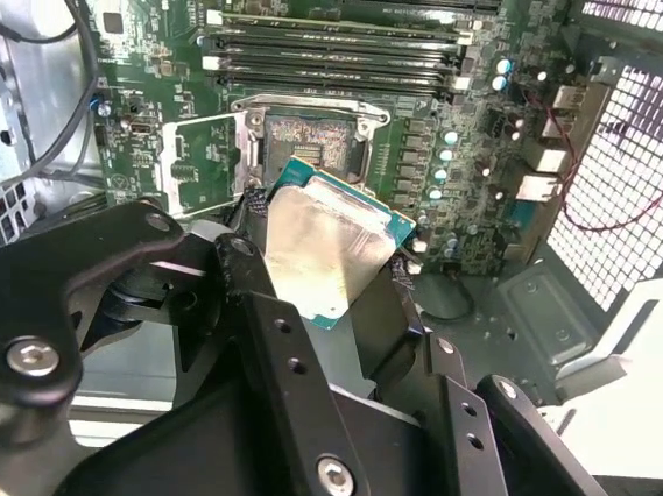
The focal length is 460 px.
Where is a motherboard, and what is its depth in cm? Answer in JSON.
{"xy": [400, 96], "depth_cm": 29.0}
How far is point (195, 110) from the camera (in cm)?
29.8
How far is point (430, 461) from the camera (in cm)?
8.1
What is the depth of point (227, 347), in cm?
9.0
